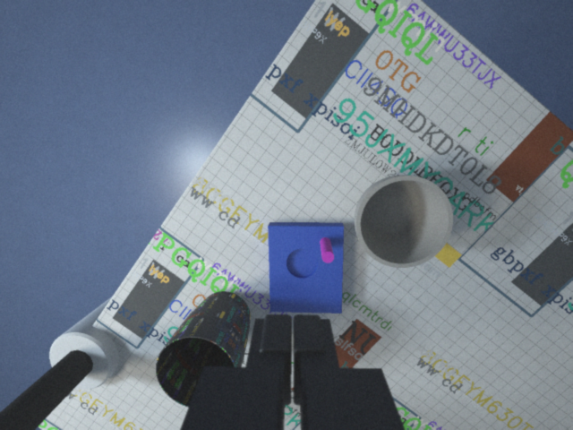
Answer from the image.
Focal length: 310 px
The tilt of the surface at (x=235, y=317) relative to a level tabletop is 86 degrees.
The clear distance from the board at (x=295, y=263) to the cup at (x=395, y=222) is 15 mm.
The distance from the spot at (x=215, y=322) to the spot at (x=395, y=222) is 236 mm.
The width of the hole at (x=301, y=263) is 38 mm.
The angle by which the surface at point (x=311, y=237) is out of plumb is 90 degrees.
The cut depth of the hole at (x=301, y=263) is 6 mm.
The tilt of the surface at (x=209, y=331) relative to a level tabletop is 90 degrees.
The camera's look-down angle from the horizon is 77 degrees.
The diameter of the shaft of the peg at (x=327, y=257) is 12 mm.
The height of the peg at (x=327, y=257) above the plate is 52 mm.
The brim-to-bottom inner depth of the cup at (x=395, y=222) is 64 mm.
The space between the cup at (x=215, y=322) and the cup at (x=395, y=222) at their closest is 164 mm.
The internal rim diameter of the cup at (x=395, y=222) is 86 mm.
